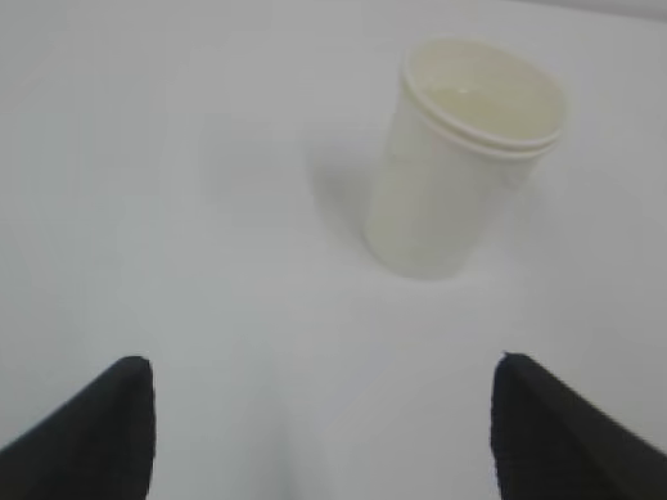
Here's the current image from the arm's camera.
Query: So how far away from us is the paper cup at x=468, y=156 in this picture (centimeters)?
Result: Roughly 22.7 centimeters from the viewpoint.
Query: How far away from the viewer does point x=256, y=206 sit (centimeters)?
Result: Estimated at 28.8 centimeters.
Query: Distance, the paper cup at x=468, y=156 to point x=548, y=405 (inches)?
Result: Roughly 5.6 inches.
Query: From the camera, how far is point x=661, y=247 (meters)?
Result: Its depth is about 0.339 meters.
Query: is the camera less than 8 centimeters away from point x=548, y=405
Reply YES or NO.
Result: NO
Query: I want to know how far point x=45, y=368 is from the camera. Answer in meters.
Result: Point x=45, y=368 sits about 0.209 meters away.
